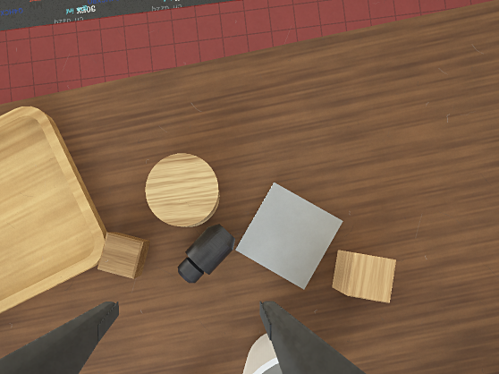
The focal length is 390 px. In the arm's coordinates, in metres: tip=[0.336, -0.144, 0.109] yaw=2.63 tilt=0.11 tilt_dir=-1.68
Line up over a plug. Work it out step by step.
Plug: pixel (206, 253)
Going straight down, the gripper lands at: (205, 276)
Error right in the picture ≈ 0.001 m
Error up in the picture ≈ 0.018 m
Picture right, in the arm's axes = (cos(yaw), sin(yaw)) = (cos(2.63), sin(2.63)) = (-0.872, 0.490)
Picture up, in the arm's axes = (-sin(yaw), cos(yaw)) = (-0.490, -0.872)
Move = error right × picture right + error up × picture up = 0.001 × (-0.872, 0.490) + 0.018 × (-0.490, -0.872) = (-0.010, -0.015) m
New position = tip + move = (0.336, -0.144) + (-0.010, -0.015) = (0.326, -0.159) m
Distance to move = √((-0.010)² + (-0.015)²) = 0.018 m
Lined up to begin with (within 0.02 m)? 0.018 < 0.02, so yes
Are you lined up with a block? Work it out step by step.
Block: pixel (364, 276)
Going straight down, the gripper lands at: (205, 276)
Error right in the picture ≈ 0.103 m
Error up in the picture ≈ 0.005 m
Picture right, in the arm's axes = (cos(yaw), sin(yaw)) = (cos(2.63), sin(2.63)) = (-0.872, 0.490)
Picture up, in the arm's axes = (-sin(yaw), cos(yaw)) = (-0.490, -0.872)
Move = error right × picture right + error up × picture up = 0.103 × (-0.872, 0.490) + 0.005 × (-0.490, -0.872) = (-0.092, 0.046) m
New position = tip + move = (0.336, -0.144) + (-0.092, 0.046) = (0.244, -0.098) m
Distance to move = √((-0.092)² + 0.046²) = 0.103 m
Lined up (within 0.02 m)? 0.103 ≥ 0.02, so no
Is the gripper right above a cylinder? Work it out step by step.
Cylinder: pixel (182, 191)
Going straight down, the gripper lands at: (205, 276)
Error right in the picture ≈ -0.014 m
Error up in the picture ≈ 0.059 m
Picture right, in the arm's axes = (cos(yaw), sin(yaw)) = (cos(2.63), sin(2.63)) = (-0.872, 0.490)
Picture up, in the arm's axes = (-sin(yaw), cos(yaw)) = (-0.490, -0.872)
Move = error right × picture right + error up × picture up = -0.014 × (-0.872, 0.490) + 0.059 × (-0.490, -0.872) = (-0.017, -0.058) m
New position = tip + move = (0.336, -0.144) + (-0.017, -0.058) = (0.319, -0.202) m
Distance to move = √((-0.017)² + (-0.058)²) = 0.060 m
Lined up (within 0.02 m)? 0.060 ≥ 0.02, so no
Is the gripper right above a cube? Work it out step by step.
Cube: pixel (123, 255)
Going straight down, the gripper lands at: (205, 276)
Error right in the picture ≈ -0.055 m
Error up in the picture ≈ 0.016 m
Picture right, in the arm's axes = (cos(yaw), sin(yaw)) = (cos(2.63), sin(2.63)) = (-0.872, 0.490)
Picture up, in the arm's axes = (-sin(yaw), cos(yaw)) = (-0.490, -0.872)
Move = error right × picture right + error up × picture up = -0.055 × (-0.872, 0.490) + 0.016 × (-0.490, -0.872) = (0.040, -0.041) m
New position = tip + move = (0.336, -0.144) + (0.040, -0.041) = (0.376, -0.185) m
Distance to move = √(0.040² + (-0.041)²) = 0.057 m
Lined up (within 0.02 m)? 0.057 ≥ 0.02, so no
